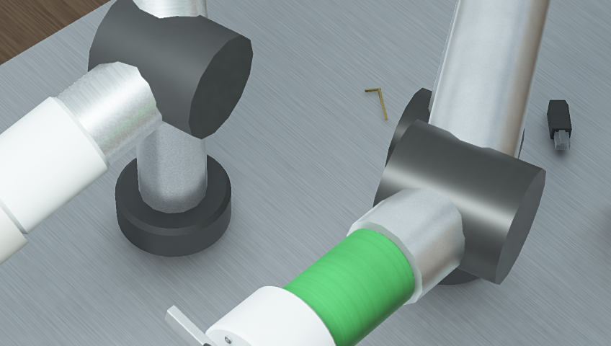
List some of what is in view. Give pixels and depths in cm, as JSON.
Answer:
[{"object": "plug", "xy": [559, 123], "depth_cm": 149.4}]

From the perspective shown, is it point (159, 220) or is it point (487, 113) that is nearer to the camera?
point (487, 113)

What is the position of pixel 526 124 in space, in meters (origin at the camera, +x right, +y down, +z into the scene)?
(0.189, -0.042, 1.512)

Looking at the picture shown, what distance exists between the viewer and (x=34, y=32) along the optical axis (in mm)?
2854

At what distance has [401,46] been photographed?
1.568 m

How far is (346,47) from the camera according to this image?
156.5 centimetres

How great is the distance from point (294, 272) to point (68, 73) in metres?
0.290

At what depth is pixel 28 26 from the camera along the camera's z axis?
2.863 m

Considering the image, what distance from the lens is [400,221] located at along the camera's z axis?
3.341ft

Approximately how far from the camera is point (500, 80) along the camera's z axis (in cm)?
108.6

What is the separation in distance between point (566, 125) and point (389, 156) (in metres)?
0.228

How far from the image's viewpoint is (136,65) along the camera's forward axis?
3.536ft

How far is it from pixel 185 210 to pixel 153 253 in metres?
0.044

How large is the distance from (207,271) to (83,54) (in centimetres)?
26.3

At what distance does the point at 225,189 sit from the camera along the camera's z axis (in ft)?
4.626

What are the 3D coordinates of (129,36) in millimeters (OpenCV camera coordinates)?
(-108, -83, 1080)

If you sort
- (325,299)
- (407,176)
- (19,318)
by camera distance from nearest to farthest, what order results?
(325,299), (407,176), (19,318)

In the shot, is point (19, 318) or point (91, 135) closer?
point (91, 135)
